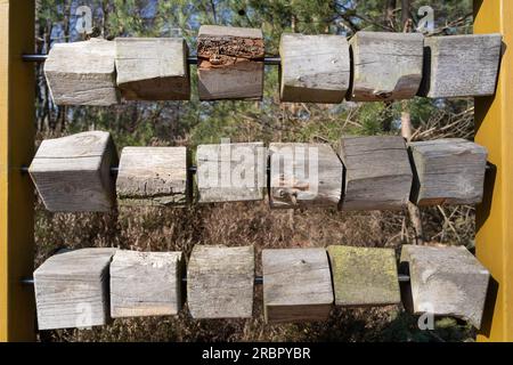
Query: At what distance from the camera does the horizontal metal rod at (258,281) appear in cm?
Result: ~131 centimetres.
